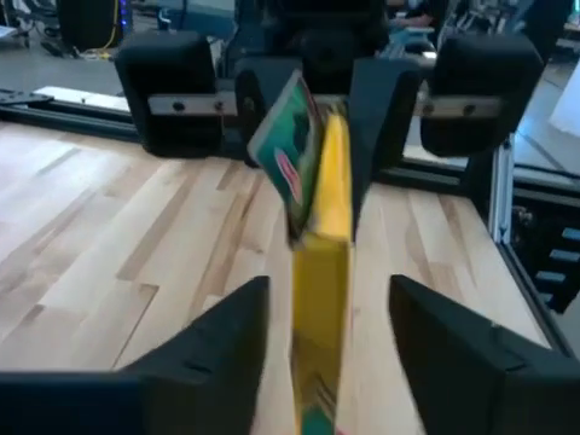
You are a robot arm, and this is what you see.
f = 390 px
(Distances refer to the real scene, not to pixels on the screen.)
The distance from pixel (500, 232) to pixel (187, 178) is 0.417m.
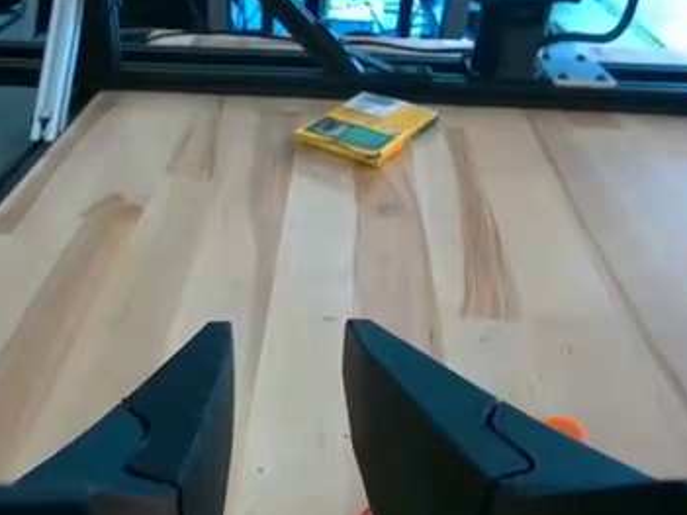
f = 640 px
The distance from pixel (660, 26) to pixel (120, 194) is 3.712m.
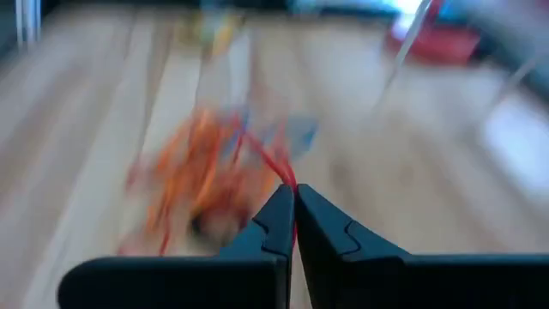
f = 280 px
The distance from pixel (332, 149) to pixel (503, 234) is 0.169m.
